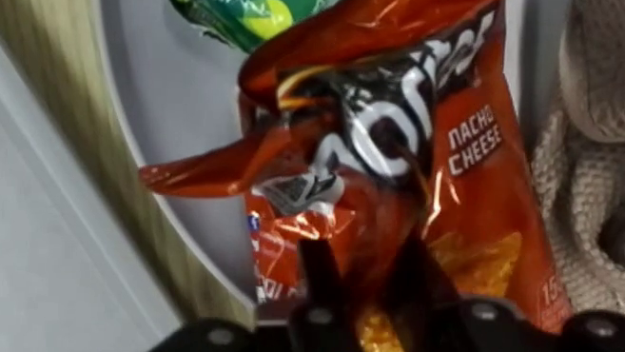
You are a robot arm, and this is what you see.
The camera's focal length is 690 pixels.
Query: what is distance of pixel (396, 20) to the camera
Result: Pixel (396, 20) lies at roughly 16.7 cm from the camera.
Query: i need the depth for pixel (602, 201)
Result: Pixel (602, 201) appears at a camera distance of 21.2 cm.
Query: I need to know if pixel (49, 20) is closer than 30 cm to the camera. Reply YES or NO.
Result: YES
